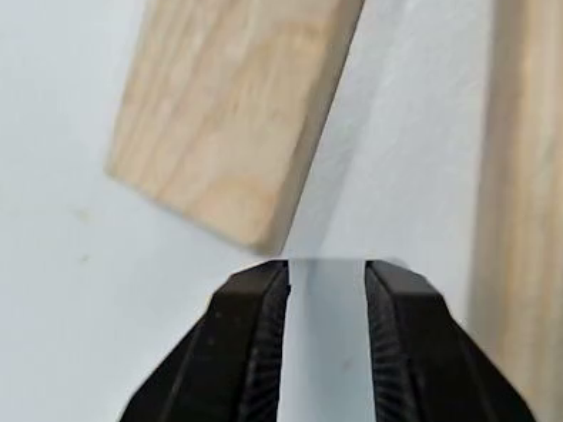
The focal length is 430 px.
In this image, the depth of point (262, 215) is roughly ninety-eight millimetres.
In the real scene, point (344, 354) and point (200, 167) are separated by fifty-five millimetres, point to point.
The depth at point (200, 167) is one hundred millimetres.
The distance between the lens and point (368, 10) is ninety-eight millimetres.
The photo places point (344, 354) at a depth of one hundred two millimetres.
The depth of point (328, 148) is one hundred one millimetres.
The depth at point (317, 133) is one hundred millimetres.
